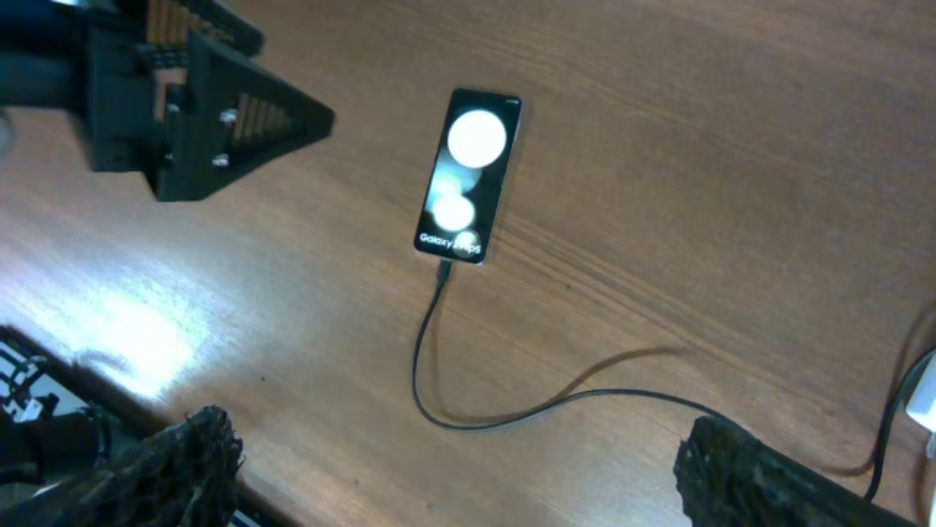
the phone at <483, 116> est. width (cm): 7.0
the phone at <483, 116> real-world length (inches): 6.5
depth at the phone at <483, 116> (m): 0.460
